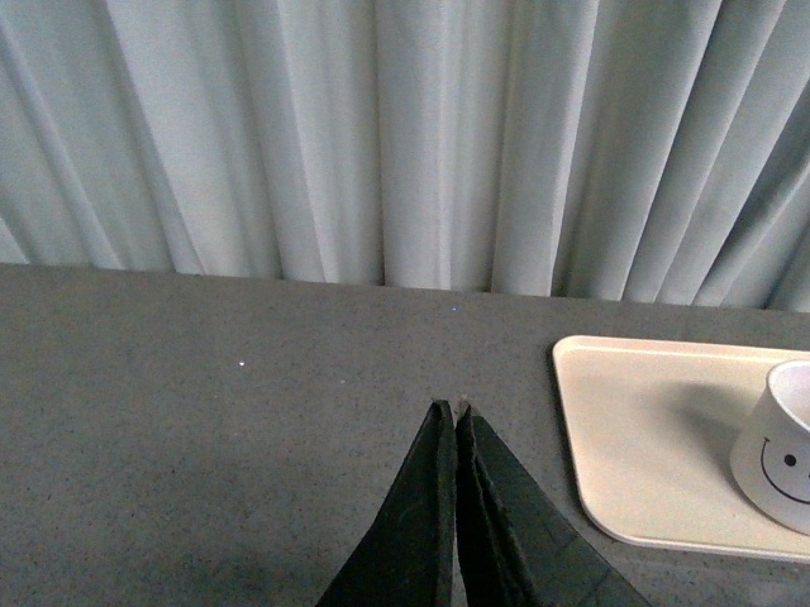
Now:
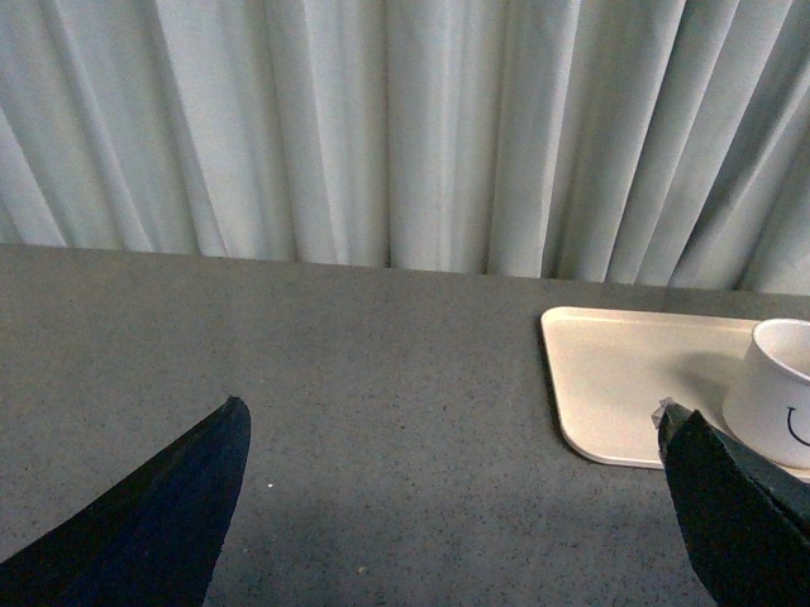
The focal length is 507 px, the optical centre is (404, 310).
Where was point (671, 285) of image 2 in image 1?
[696, 303]
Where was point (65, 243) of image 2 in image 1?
[26, 259]
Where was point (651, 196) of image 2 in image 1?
[677, 209]
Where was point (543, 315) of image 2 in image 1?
[555, 346]
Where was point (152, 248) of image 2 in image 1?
[122, 265]
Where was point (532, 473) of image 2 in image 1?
hidden
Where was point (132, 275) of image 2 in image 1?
[99, 297]
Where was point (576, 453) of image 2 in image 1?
[597, 528]
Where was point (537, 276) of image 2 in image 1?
[546, 294]
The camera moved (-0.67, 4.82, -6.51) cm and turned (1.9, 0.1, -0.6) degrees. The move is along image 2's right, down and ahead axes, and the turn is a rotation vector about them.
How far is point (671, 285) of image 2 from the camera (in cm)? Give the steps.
In image 1: (696, 303)
Lens distortion: small
Corrected for the turn = (696, 303) rotated by (-1.9, -0.1, 0.6) degrees = (695, 323)
Shift in y = 323 - 285 = 38 px
Pixels from centre = 323 - 310 = 13 px
Depth = (focal length * move down - pixels from centre * move ahead) / shift = (507 * 4.82 - 13 * (-6.51)) / 38 = (2443.74 - (-84.63)) / 38 = 2528.37 / 38 = 66.5 cm
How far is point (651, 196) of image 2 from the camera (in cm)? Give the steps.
In image 1: (677, 209)
Lens distortion: small
Corrected for the turn = (677, 209) rotated by (-1.9, -0.1, 0.6) degrees = (675, 229)
Shift in y = 229 - 196 = 33 px
Pixels from centre = 229 - 310 = -81 px
Depth = (focal length * move down - pixels from centre * move ahead) / shift = (507 * 4.82 - (-81) * (-6.51)) / 33 = (2443.74 - 527.31) / 33 = 1916.43 / 33 = 58.1 cm
